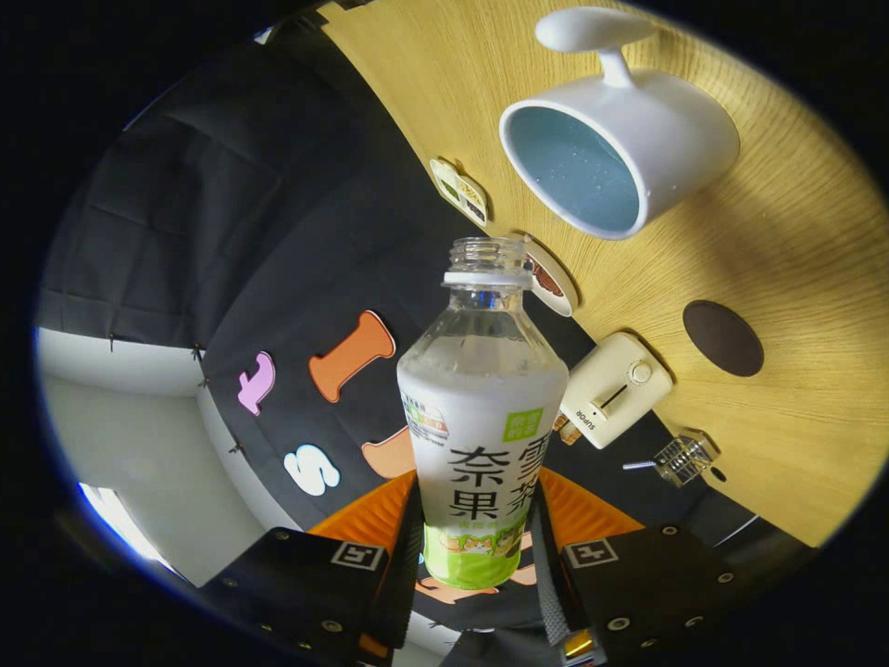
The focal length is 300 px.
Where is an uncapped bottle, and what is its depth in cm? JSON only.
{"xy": [480, 408], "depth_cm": 8.3}
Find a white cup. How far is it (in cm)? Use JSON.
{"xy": [617, 148], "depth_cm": 6.3}
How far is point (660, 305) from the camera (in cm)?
30.3
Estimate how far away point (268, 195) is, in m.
0.844
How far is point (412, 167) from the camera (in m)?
0.830
